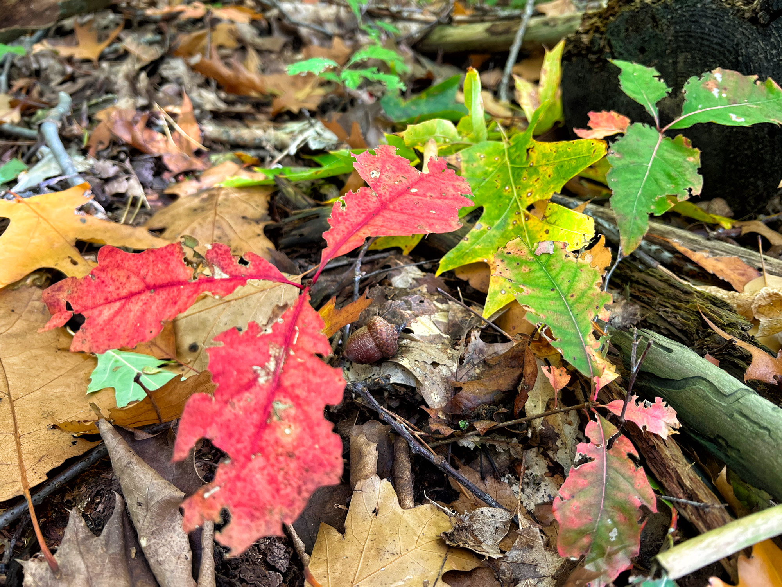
Operator: How far does the camera sit from the green oak leaf at [515, 193]? Tell me briefly.
Robot: About 27.5 cm from the camera.
Operator: How far does the camera sit from the bare stick at [423, 451]? Tell me briefly.
Robot: About 21.4 cm from the camera.
Operator: How far does the camera sit from the decaying log at [497, 34]? Tell me briefly.
Robot: About 53.8 cm from the camera.
Operator: How far does the camera sit from the acorn? Tell me briefly.
Robot: About 23.2 cm from the camera.
Operator: How far does the camera sit from the spot at [473, 458]? Tell me briefly.
Robot: About 22.5 cm from the camera.
Operator: How far does the camera sit from the spot at [725, 391]? Tell me briefly.
Robot: About 20.1 cm from the camera.
Operator: depth check: the spot at [580, 503] beyond the spot at [209, 42]? (yes/no)
Robot: No.
Operator: What's the 3D distance the green oak leaf at [515, 193] to the spot at [580, 503]? Tell me briefly.
Robot: roughly 15.2 cm
